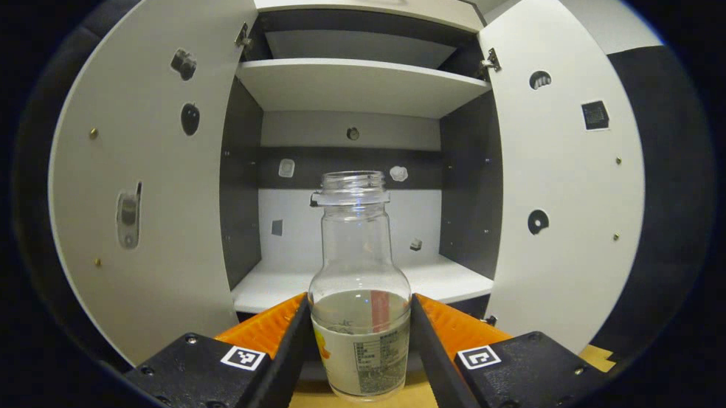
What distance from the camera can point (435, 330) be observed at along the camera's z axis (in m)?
0.096

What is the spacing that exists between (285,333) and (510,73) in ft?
1.551

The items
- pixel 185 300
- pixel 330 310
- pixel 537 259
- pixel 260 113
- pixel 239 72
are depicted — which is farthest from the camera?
pixel 260 113

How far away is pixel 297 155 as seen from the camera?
1.831 feet

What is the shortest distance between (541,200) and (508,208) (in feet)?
0.247

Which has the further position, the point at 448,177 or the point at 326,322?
the point at 448,177

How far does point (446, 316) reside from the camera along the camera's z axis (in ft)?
0.352

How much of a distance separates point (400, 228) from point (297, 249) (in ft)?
0.885

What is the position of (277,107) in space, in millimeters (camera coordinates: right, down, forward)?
(-213, -271, 515)

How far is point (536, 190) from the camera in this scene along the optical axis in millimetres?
276

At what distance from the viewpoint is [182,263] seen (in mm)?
186

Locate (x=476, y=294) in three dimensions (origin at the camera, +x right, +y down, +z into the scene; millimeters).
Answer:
(204, 186, 362)

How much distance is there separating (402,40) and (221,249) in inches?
23.73

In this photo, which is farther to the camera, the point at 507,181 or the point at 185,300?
the point at 507,181

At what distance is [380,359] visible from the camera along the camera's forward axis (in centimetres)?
10.9

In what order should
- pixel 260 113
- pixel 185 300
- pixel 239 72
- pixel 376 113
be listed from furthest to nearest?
1. pixel 376 113
2. pixel 260 113
3. pixel 239 72
4. pixel 185 300

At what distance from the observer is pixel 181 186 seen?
193 millimetres

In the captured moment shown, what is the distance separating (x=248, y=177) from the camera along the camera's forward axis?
464 mm

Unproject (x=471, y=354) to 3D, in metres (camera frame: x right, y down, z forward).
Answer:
(0.040, 0.065, 0.065)

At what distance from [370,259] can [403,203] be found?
1.626 ft

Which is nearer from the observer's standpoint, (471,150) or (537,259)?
(537,259)

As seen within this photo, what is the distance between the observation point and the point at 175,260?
17.3 centimetres
